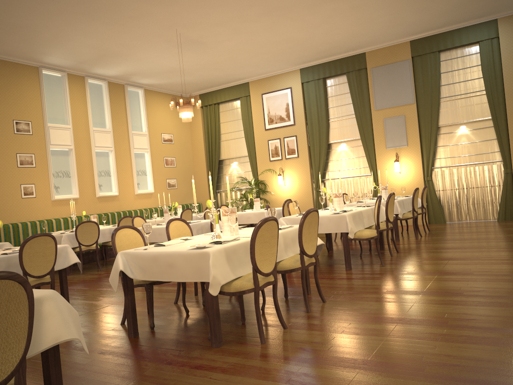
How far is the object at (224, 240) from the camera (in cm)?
382.7
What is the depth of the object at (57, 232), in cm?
870.5
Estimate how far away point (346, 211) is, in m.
6.37
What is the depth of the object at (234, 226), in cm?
400.1
